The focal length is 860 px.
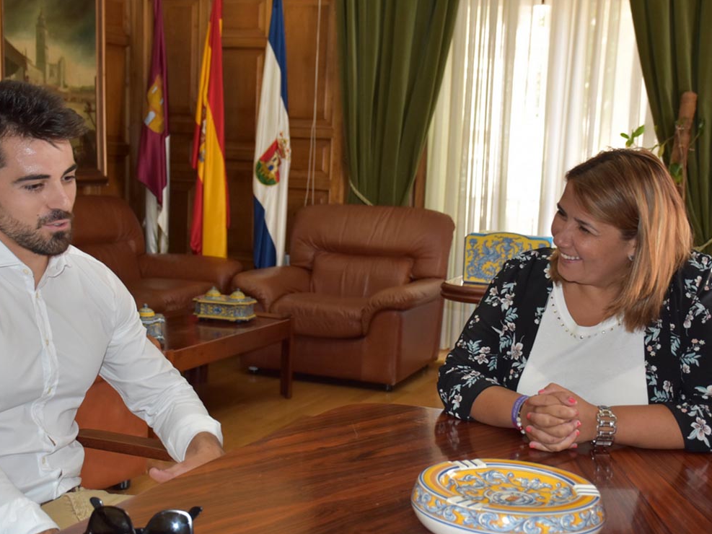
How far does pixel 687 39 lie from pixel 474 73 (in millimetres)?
1344

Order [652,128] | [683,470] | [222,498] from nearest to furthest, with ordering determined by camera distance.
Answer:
[222,498]
[683,470]
[652,128]

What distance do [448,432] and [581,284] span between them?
0.55 metres

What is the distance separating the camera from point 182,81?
662cm

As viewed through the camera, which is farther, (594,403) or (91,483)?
(91,483)

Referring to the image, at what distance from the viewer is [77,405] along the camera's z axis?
6.15 feet

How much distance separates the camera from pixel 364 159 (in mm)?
6105

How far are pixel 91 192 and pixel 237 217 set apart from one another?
1.08m

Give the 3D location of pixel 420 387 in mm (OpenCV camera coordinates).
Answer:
(386, 727, 5202)

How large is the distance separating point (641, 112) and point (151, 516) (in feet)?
16.5

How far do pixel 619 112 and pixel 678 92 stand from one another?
39cm

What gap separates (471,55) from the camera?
5.90 metres

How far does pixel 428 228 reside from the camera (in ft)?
18.1

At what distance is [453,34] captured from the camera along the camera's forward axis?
233 inches

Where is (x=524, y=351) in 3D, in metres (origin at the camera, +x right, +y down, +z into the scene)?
(0.38, 0.19, 1.96)

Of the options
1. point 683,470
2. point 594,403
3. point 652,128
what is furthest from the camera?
point 652,128

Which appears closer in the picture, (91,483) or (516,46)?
(91,483)

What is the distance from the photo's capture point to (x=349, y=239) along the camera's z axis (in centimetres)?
566

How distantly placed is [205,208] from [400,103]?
60.1 inches

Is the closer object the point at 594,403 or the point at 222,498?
the point at 222,498

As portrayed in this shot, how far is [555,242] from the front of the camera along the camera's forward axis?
6.50 ft

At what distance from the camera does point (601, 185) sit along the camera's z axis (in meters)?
1.93

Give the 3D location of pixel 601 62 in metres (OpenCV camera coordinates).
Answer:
(1.58, -1.31, 5.61)
